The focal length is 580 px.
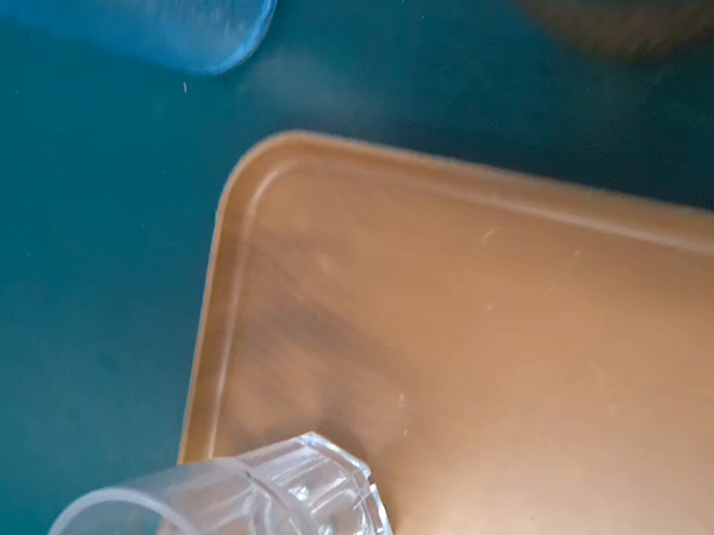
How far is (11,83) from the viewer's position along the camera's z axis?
30.3 cm

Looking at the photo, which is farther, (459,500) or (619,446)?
(459,500)

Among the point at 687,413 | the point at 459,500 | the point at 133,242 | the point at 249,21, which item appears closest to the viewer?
the point at 687,413

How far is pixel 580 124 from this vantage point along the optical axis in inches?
7.32

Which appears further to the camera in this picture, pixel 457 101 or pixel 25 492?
pixel 25 492

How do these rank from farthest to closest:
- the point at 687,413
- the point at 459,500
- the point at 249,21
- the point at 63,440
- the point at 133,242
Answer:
the point at 63,440 → the point at 133,242 → the point at 249,21 → the point at 459,500 → the point at 687,413

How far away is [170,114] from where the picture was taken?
0.844ft

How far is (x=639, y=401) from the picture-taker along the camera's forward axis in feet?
0.57

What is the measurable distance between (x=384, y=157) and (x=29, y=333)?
215 millimetres

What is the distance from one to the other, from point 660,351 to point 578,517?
0.185 feet

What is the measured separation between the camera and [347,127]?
8.69 inches

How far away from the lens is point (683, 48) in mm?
174

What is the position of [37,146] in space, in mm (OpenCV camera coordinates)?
(-159, -55, 296)

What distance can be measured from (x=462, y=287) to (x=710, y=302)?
0.07 meters

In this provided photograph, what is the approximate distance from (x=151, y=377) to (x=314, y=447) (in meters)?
0.10

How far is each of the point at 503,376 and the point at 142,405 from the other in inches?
6.64

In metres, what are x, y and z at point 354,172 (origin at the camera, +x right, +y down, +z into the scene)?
(-0.001, -0.032, 0.215)

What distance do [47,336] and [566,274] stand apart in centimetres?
25.2

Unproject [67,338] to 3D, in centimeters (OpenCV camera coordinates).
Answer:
(-14.4, 3.3, 28.9)

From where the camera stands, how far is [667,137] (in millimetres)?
176

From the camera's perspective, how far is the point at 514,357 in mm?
191

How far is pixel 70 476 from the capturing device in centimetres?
29.1

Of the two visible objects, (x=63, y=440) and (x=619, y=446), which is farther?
(x=63, y=440)
